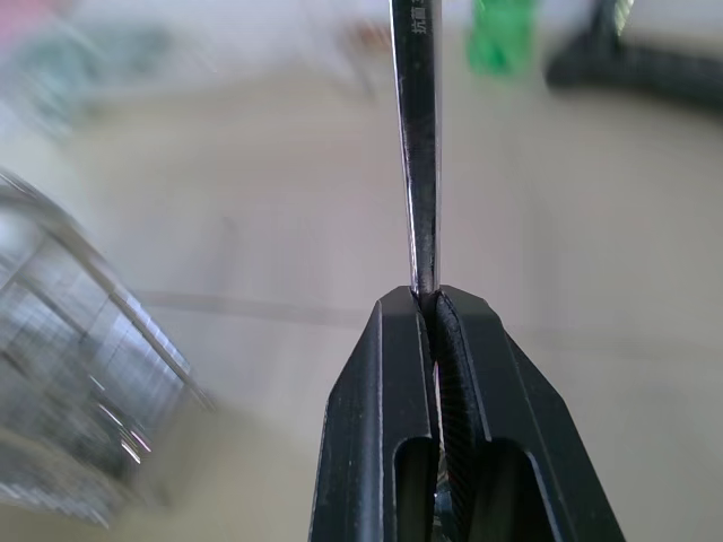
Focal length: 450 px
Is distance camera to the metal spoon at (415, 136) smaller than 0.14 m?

Yes.

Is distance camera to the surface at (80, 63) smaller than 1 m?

Yes.

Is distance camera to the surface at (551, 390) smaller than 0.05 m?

No.

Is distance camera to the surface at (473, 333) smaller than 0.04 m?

No.

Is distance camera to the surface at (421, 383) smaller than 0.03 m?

No.

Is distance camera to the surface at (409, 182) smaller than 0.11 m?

Yes.

